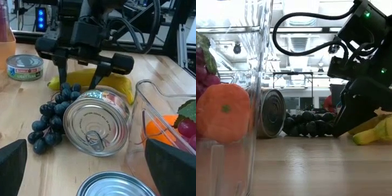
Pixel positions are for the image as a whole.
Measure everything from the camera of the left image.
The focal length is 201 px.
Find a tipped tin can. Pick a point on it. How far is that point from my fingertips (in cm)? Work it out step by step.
Where the fingertips would meet: at (87, 147), depth ~ 11.0 cm
Tipped tin can: at (97, 121), depth ~ 24.7 cm
Forward = object depth - fingertip depth = 24.7 - 11.0 = 13.7 cm
Right of the fingertips ~ 2.4 cm
Down from the fingertips ~ -0.8 cm
Distance = sqrt(forward**2 + right**2 + down**2) = sqrt(13.7**2 + 2.4**2 + (-0.8)**2) = 13.9 cm
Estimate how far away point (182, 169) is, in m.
0.078
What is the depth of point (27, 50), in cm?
62.8
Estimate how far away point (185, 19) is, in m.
0.663
